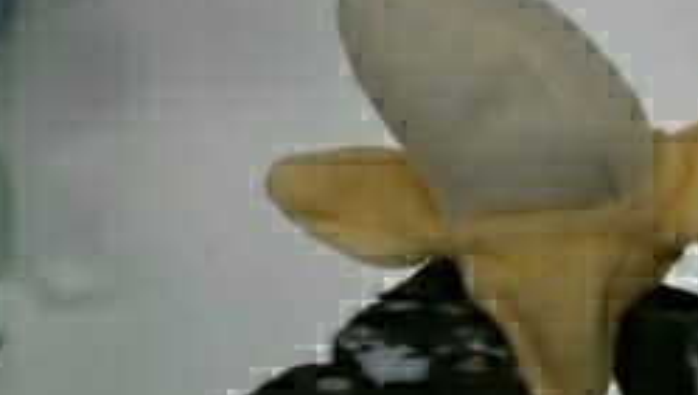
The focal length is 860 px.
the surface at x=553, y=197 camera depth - 169 mm
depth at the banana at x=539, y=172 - 167 mm
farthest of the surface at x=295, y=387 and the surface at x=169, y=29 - the surface at x=169, y=29
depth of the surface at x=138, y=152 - 400 mm
